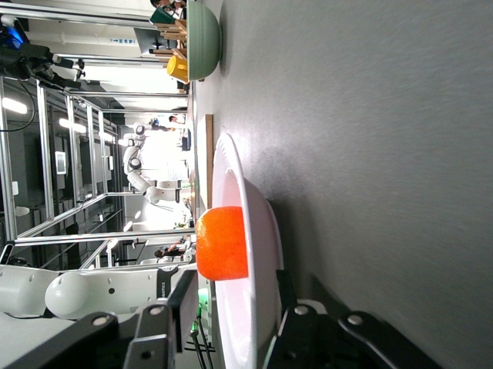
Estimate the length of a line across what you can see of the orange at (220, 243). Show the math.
Real size: about 5.4 cm
Edges: (217, 207), (223, 279)
Size in the image = sqrt((223 - 217)^2 + (279 - 207)^2) = 72 px
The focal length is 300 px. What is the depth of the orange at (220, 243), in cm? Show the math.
Distance from the camera = focal length * real size / size in the image = 300 * 5.4 / 72 = 22.5 cm
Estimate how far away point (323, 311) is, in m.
0.129
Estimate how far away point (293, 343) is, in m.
0.091
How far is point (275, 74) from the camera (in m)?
0.223
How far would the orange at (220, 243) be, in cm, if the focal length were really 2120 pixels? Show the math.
Distance from the camera = focal length * real size / size in the image = 2120 * 5.4 / 72 = 159.0 cm
